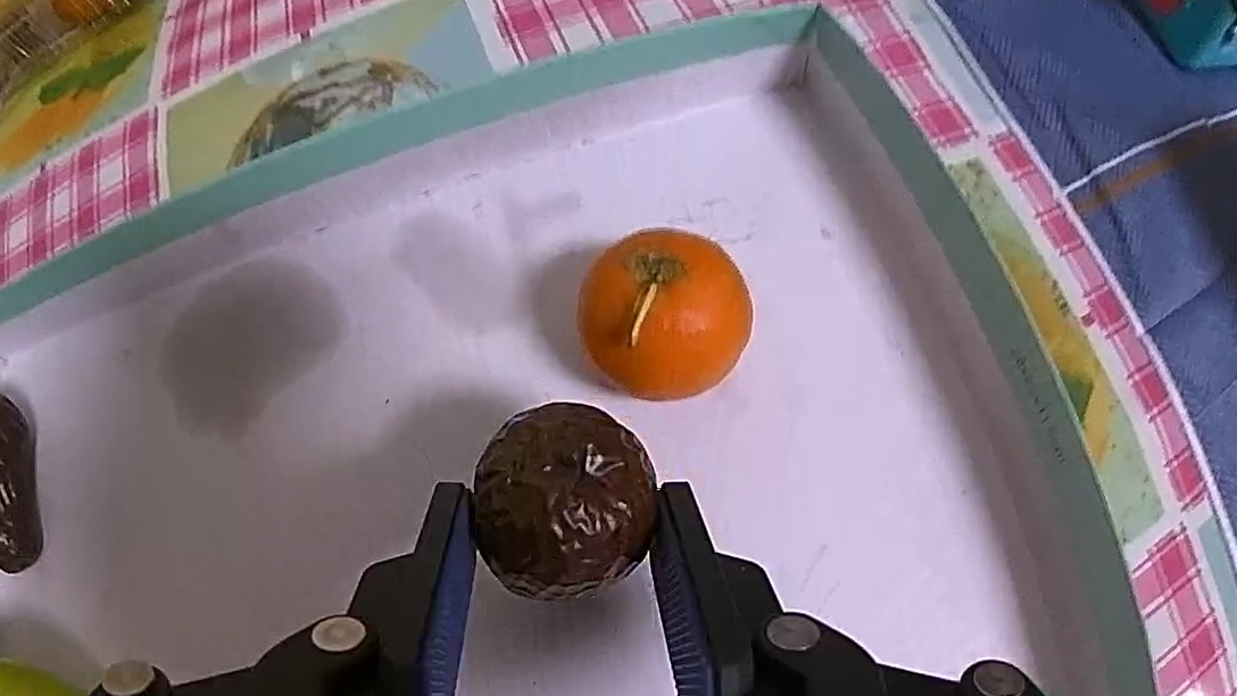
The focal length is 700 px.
Is the breadth of the round brown fruit @ x=567, y=495 smaller than 0.067 metres?
Answer: yep
Teleop here, how wide is the orange @ x=662, y=305 so I can set the jaws, in m?
Answer: 0.036 metres
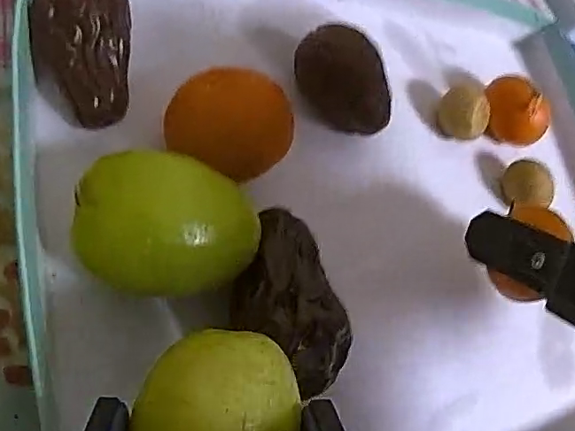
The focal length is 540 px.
Is the breadth of the green fruit @ x=161, y=227 smaller than 0.08 metres?
Answer: yep
